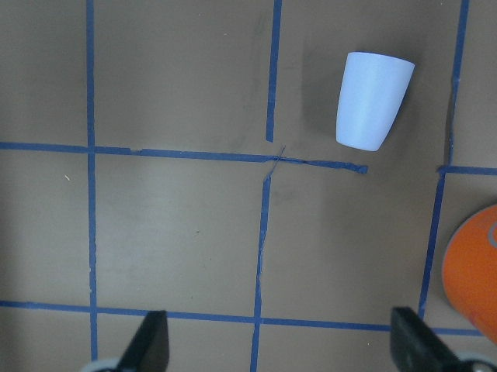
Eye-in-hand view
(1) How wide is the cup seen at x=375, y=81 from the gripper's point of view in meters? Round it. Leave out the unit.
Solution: 0.07
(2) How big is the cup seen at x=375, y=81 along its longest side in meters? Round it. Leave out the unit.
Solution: 0.11
